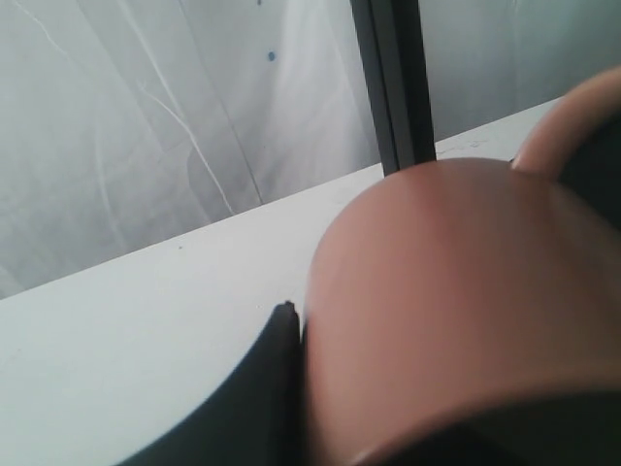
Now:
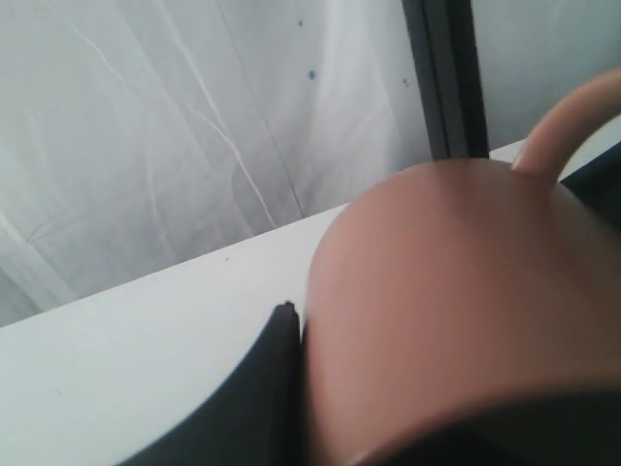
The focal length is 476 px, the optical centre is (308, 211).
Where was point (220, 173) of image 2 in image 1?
[175, 158]
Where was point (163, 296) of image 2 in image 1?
[113, 286]
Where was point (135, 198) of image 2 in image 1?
[83, 183]
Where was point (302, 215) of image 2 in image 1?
[261, 201]
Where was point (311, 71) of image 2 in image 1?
[271, 52]
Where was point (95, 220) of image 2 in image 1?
[40, 207]
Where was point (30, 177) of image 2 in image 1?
out of view
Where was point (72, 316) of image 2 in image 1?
[15, 308]
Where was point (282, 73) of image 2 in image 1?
[240, 54]
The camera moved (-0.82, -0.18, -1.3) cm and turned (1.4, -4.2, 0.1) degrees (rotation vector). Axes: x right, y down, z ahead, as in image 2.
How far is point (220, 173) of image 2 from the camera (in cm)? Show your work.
In image 1: (175, 158)
Lens distortion: small
Corrected for the turn = (175, 158) rotated by (-1.4, 4.2, -0.1) degrees = (212, 171)
Parallax in x = 212 - 220 = -8 px, too small to triangulate
Depth by eye ~ 68.4 cm
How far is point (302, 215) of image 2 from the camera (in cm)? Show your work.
In image 1: (261, 201)
Lens distortion: small
Corrected for the turn = (261, 201) rotated by (-1.4, 4.2, -0.1) degrees = (296, 213)
Parallax in x = 296 - 302 = -6 px, too small to triangulate
Depth by eye ~ 73.7 cm
